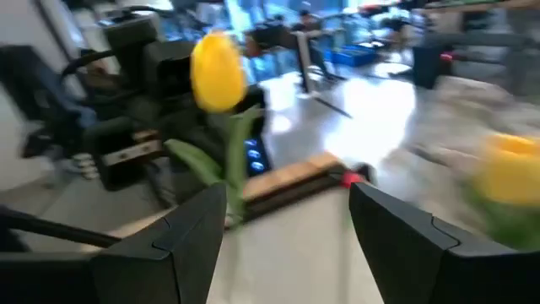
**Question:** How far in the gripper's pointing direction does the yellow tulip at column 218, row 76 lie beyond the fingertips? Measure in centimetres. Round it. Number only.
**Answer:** 7

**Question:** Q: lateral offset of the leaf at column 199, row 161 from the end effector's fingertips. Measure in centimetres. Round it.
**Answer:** 7 left

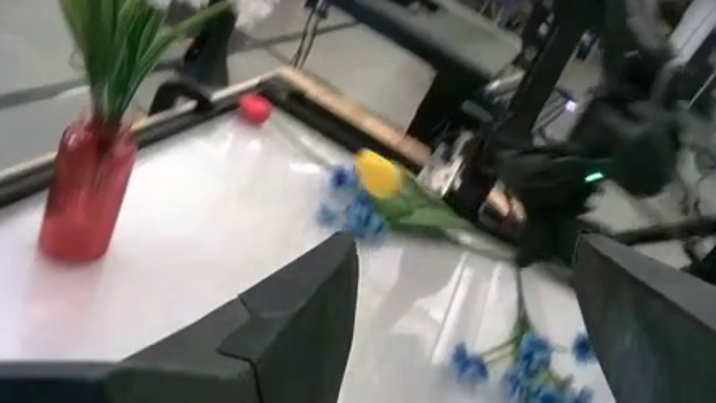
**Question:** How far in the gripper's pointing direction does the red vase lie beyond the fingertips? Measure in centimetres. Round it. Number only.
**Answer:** 29

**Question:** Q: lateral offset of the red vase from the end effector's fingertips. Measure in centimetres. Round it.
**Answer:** 27 left

